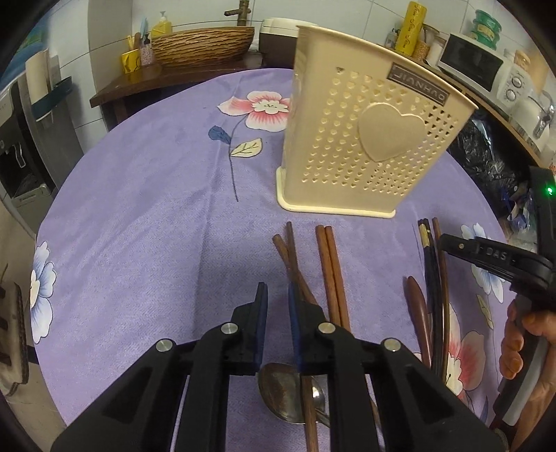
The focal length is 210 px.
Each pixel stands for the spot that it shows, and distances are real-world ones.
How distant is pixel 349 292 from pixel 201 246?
124 millimetres

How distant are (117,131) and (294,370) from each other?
1.301ft

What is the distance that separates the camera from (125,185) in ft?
0.611

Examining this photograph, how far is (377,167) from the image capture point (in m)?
0.154

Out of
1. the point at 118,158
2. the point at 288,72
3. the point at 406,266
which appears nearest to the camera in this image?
the point at 406,266

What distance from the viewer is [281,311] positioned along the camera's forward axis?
146 mm

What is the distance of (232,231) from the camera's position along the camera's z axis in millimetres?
174

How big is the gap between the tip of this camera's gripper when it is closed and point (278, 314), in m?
0.026

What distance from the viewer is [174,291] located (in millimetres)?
140

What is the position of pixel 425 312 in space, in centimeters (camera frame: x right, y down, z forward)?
(12.9, 6.9, 14.5)

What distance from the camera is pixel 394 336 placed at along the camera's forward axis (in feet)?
0.468

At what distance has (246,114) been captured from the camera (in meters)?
0.287

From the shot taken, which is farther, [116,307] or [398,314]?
[398,314]

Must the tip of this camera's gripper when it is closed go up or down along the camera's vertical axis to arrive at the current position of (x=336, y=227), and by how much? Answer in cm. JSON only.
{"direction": "up", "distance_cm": 4.0}

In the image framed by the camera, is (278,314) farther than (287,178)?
No

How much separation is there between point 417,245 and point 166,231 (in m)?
0.250

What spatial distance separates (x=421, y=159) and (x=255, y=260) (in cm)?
16.2

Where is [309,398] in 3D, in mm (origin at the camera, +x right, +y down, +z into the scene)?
(20, 107, 107)

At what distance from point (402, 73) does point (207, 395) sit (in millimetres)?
170

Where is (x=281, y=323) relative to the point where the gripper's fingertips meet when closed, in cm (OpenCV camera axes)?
(0.3, 2.8, 1.0)

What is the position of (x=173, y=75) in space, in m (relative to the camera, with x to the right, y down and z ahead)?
(-0.320, -0.482, 0.455)

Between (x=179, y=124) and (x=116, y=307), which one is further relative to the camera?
(x=179, y=124)

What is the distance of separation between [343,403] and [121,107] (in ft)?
2.829

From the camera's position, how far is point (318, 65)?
8.7cm

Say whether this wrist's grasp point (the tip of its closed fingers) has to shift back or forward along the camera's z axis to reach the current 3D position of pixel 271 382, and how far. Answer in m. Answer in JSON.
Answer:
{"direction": "back", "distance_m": 0.019}

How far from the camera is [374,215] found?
8.09 inches

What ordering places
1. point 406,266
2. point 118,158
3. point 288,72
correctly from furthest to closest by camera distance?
point 288,72
point 118,158
point 406,266
